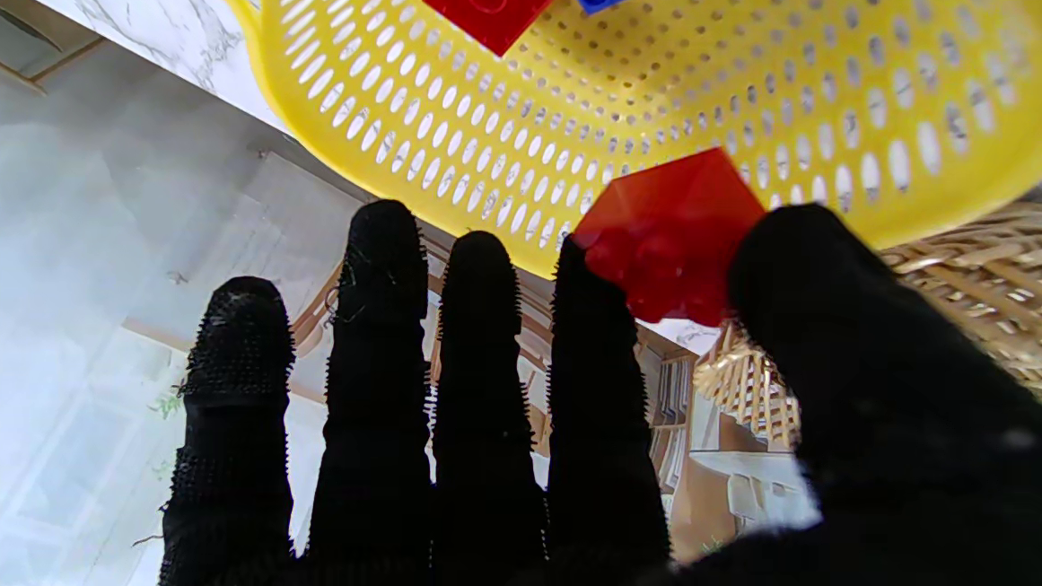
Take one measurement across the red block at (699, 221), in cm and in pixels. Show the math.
Physical size ≈ 2.9 cm
Endpoints: (625, 291), (743, 181)
Apparent size = sqrt((743 - 625)^2 + (291 - 181)^2) = 161 px
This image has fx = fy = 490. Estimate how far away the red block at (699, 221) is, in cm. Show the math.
Depth = focal length * physical size / apparent size = 490 * 2.9 / 161 = 8.8 cm
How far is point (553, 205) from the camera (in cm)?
20.6
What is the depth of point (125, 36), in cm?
28.7
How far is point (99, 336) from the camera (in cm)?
44.5
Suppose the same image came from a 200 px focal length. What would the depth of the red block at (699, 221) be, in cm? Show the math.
Depth = focal length * physical size / apparent size = 200 * 2.9 / 161 = 3.6 cm
